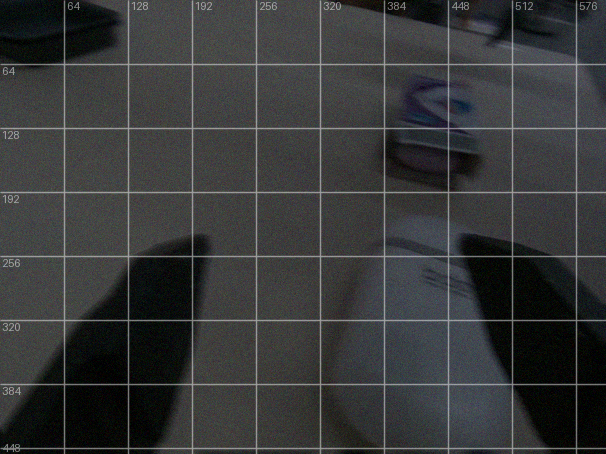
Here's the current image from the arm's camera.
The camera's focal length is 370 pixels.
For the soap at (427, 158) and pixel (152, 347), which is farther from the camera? The soap at (427, 158)
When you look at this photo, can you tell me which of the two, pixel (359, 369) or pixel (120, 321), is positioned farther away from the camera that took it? Pixel (359, 369)
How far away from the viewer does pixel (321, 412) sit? 5.6 inches
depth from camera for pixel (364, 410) 4.9 inches
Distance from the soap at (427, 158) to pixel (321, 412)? 7.4 inches
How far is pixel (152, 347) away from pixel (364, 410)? 3.4 inches
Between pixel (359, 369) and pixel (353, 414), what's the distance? 0.7 inches
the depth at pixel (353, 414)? 5.0 inches
